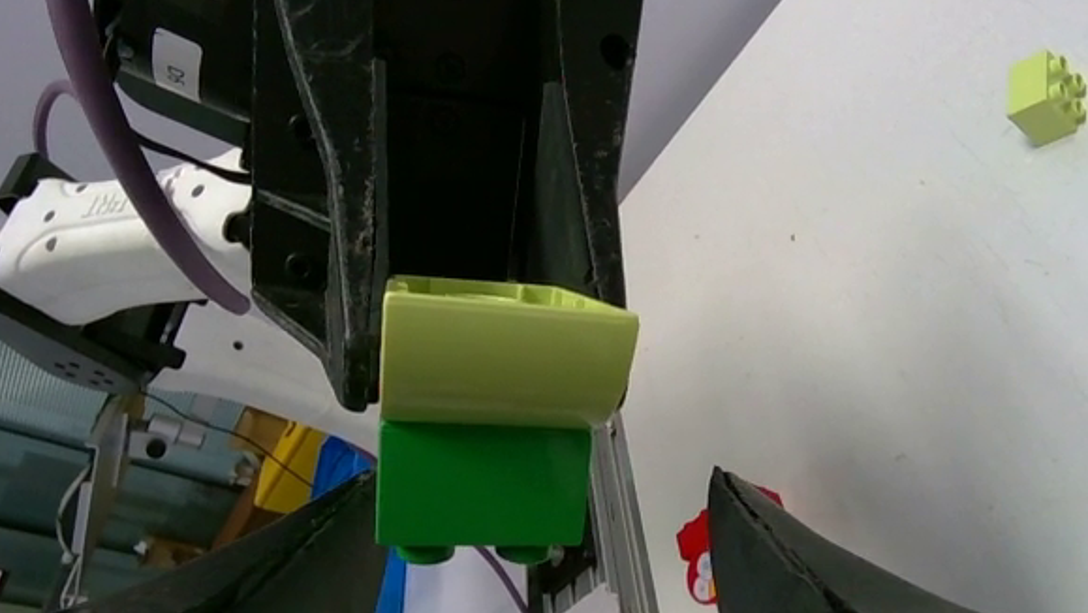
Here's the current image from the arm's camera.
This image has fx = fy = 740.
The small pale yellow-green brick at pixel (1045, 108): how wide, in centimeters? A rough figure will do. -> 4 centimeters.
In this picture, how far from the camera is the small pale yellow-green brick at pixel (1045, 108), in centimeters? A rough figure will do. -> 36 centimeters.
